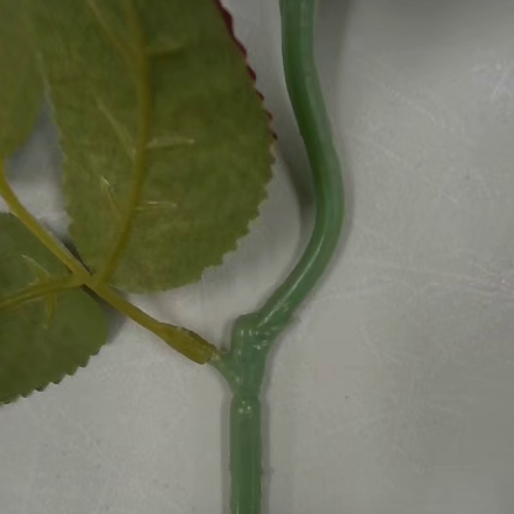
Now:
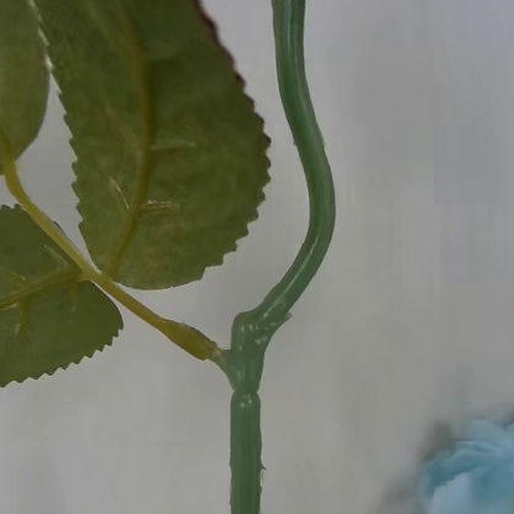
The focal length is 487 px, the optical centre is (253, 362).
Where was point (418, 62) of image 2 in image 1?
out of view
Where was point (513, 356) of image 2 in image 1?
out of view
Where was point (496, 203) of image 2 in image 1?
out of view
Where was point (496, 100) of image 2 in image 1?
out of view
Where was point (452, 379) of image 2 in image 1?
out of view
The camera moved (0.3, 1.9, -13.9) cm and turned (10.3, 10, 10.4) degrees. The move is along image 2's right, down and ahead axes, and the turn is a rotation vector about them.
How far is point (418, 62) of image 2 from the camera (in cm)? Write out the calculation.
Same point in image 1: out of view, so can't triangulate
Depth by eye ≈ 23.3 cm
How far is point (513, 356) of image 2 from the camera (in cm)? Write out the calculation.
Same point in image 1: out of view, so can't triangulate
Depth by eye ≈ 25.1 cm
